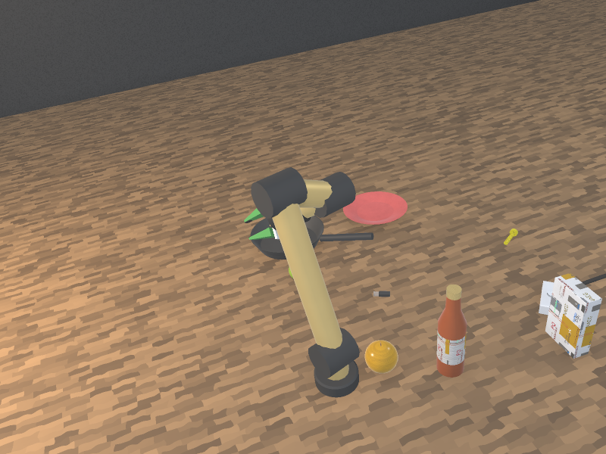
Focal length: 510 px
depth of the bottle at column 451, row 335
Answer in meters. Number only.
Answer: 1.07
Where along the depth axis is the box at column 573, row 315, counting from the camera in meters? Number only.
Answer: 1.11
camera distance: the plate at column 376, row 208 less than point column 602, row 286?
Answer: nope
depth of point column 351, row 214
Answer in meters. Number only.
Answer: 1.75
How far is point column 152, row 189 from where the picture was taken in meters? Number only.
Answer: 2.12
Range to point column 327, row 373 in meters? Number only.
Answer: 1.09
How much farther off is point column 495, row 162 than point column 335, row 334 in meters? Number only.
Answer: 0.88
